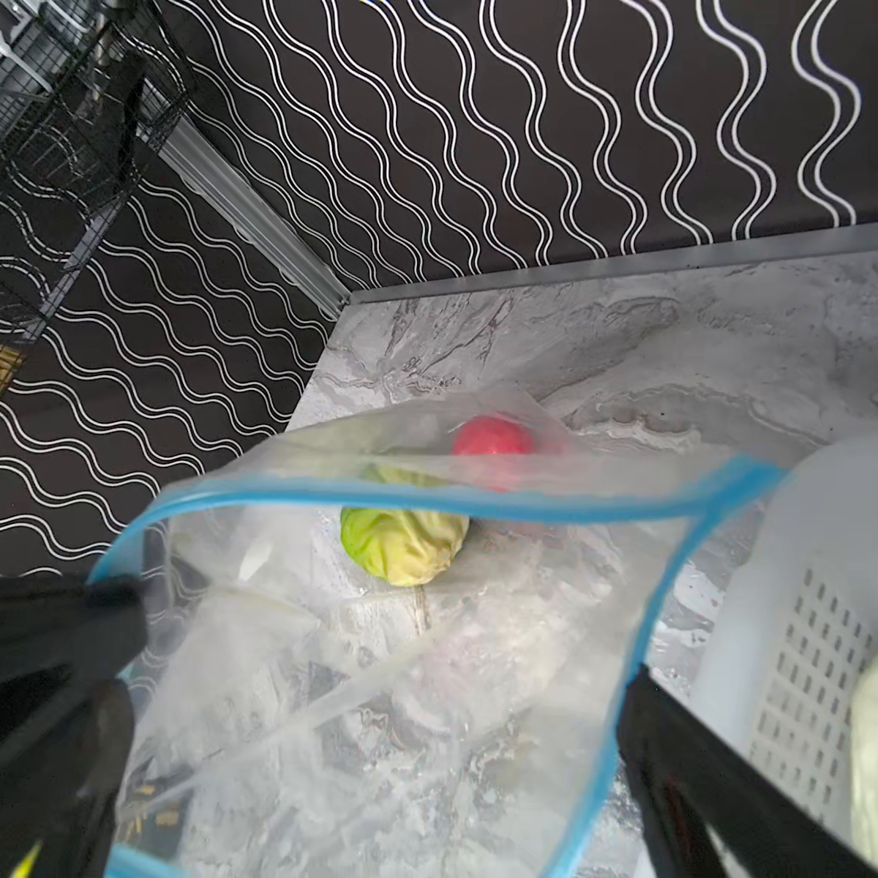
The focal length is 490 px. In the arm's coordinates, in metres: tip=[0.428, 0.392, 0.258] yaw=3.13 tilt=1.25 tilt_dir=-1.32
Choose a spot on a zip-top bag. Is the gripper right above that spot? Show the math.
Zip-top bag: at (385, 668)
Spot straight below the gripper: (671, 794)
Offset right in the picture: about -0.176 m
Offset up in the picture: about 0.085 m
Picture right, in the arm's axes = (cos(yaw), sin(yaw)) = (cos(3.13), sin(3.13)) = (-1.000, 0.012)
Picture up, in the arm's axes = (-sin(yaw), cos(yaw)) = (-0.012, -1.000)
Move = offset right * picture right + offset up * picture up = -0.176 * (-1.000, 0.012) + 0.085 * (-0.012, -1.000) = (0.175, -0.087) m
New position = tip + move = (0.428, 0.392) + (0.175, -0.087) = (0.603, 0.305) m
Distance to move = sqrt(0.175^2 + (-0.087)^2) = 0.195 m
Lined up (within 0.02 m)? 0.195 >= 0.02, so no
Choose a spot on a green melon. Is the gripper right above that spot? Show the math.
Green melon: at (403, 543)
Spot straight below the gripper: (671, 794)
Offset right in the picture: about -0.114 m
Offset up in the picture: about 0.141 m
Picture right, in the arm's axes = (cos(yaw), sin(yaw)) = (cos(3.13), sin(3.13)) = (-1.000, 0.012)
Picture up, in the arm's axes = (-sin(yaw), cos(yaw)) = (-0.012, -1.000)
Move = offset right * picture right + offset up * picture up = -0.114 * (-1.000, 0.012) + 0.141 * (-0.012, -1.000) = (0.112, -0.142) m
New position = tip + move = (0.428, 0.392) + (0.112, -0.142) = (0.540, 0.250) m
Distance to move = sqrt(0.112^2 + (-0.142)^2) = 0.181 m
Lined up (within 0.02 m)? 0.181 >= 0.02, so no
